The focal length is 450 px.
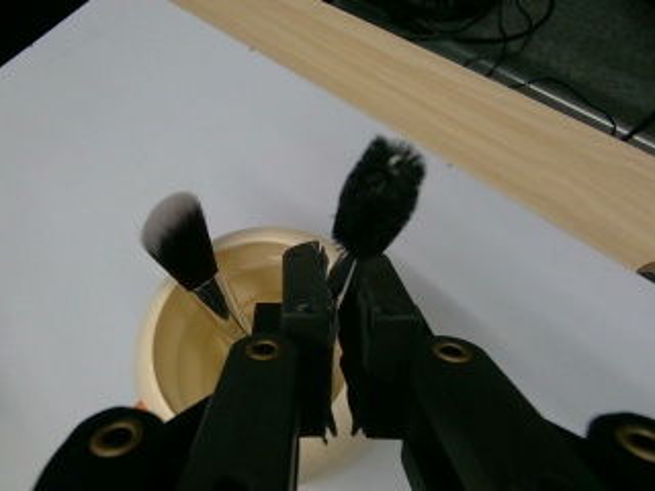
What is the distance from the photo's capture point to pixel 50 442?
245mm

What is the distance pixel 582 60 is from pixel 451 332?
137.0cm

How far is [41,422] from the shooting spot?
0.25 meters

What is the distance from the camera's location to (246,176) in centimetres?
31.4

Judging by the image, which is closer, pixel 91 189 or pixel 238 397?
pixel 238 397

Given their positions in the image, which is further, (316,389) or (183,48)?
(183,48)

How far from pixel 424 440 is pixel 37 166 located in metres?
0.39

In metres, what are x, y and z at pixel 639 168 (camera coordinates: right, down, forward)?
(0.206, -0.051, 0.316)

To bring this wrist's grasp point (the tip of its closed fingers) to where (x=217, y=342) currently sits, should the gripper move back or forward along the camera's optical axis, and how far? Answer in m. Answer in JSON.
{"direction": "forward", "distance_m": 0.087}

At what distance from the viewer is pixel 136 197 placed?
31.7cm

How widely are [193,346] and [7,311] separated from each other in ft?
0.63

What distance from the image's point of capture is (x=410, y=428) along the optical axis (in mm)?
71

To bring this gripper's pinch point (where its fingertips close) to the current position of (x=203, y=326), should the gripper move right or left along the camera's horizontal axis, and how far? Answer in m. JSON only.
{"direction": "left", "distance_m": 0.053}

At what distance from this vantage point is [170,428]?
0.201ft

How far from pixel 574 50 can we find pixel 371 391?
1.55 metres

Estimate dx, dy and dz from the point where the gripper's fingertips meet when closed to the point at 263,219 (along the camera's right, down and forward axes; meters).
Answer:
(-0.042, -0.026, 0.183)

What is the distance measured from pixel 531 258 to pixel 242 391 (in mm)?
243

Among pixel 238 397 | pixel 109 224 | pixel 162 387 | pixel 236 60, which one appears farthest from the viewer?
pixel 236 60

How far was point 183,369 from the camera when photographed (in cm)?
17.8

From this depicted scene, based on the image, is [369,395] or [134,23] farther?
[134,23]

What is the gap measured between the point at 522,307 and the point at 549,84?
1254mm

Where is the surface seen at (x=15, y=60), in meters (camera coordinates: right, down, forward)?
(-0.308, -0.183, 0.408)

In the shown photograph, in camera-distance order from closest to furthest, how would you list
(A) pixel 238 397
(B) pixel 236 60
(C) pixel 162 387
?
(A) pixel 238 397
(C) pixel 162 387
(B) pixel 236 60

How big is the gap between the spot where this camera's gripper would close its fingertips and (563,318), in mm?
191

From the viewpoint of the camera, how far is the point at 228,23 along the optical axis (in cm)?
42.8

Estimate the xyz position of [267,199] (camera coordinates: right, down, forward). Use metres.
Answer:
(-0.042, -0.032, 0.303)

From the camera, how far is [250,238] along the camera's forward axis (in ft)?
0.59
